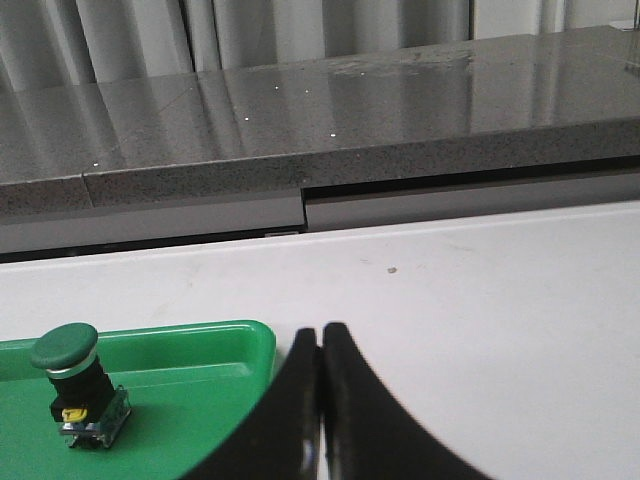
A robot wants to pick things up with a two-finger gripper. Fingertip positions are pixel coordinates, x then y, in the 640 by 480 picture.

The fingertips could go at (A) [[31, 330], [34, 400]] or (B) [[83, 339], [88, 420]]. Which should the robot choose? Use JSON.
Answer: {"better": "B", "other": "finger_hits_object"}

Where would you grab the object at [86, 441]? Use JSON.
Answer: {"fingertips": [[27, 405], [127, 357]]}

